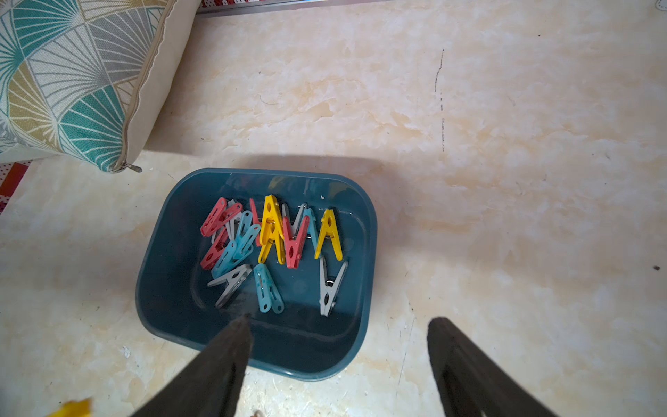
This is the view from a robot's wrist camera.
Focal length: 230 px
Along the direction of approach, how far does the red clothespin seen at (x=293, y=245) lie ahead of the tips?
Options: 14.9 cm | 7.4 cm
14.9 cm

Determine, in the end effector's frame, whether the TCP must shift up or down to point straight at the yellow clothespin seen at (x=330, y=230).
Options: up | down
down

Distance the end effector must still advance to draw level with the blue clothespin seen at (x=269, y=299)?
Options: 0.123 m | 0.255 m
0.123 m

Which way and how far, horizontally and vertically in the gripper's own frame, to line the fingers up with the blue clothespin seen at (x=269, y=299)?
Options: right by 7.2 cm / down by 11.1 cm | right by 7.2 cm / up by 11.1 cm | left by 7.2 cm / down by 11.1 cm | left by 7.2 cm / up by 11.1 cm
left by 7.2 cm / down by 11.1 cm

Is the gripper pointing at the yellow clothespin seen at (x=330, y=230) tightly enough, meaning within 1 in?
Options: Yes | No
No

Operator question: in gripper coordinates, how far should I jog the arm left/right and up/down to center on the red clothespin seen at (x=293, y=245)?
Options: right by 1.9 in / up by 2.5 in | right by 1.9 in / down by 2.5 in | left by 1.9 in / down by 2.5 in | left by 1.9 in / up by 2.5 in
left by 1.9 in / down by 2.5 in

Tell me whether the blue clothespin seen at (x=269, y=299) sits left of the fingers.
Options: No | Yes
Yes

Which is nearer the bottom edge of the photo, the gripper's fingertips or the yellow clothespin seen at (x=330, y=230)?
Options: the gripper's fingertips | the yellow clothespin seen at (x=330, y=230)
the gripper's fingertips

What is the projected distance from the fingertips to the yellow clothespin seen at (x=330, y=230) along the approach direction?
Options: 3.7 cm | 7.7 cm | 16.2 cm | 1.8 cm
16.2 cm

